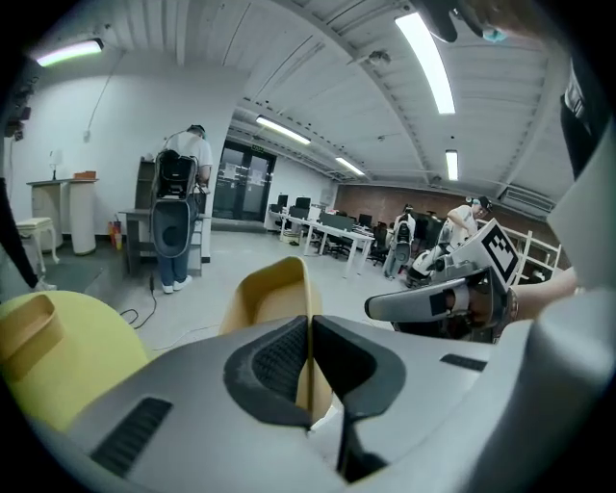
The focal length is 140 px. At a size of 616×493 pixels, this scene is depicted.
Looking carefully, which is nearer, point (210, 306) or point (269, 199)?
point (210, 306)

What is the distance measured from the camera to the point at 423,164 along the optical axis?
250.2 centimetres

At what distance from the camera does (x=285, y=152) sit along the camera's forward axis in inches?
152.87

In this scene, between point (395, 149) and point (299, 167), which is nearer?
point (395, 149)

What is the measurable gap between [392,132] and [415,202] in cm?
236.0

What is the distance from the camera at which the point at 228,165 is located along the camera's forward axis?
355.8 cm

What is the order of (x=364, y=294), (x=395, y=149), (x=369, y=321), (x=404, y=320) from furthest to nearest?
(x=395, y=149) > (x=364, y=294) > (x=369, y=321) > (x=404, y=320)

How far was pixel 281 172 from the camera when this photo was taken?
4.350 metres

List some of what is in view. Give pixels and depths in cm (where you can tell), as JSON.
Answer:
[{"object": "container", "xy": [271, 292]}, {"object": "person", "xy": [204, 149], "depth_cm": 96.2}]

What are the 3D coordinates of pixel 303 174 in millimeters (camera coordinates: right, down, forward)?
(-81, -2454, 4710)

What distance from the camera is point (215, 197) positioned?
3.607 m

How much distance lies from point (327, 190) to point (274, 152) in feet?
7.748

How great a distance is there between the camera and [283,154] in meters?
3.891

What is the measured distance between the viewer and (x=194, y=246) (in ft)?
4.487

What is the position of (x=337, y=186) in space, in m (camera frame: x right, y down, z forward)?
(1.264, -2.405, 5.547)

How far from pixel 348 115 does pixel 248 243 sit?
10.729 feet

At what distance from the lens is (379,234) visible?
3444 mm

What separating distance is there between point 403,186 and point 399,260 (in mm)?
2623
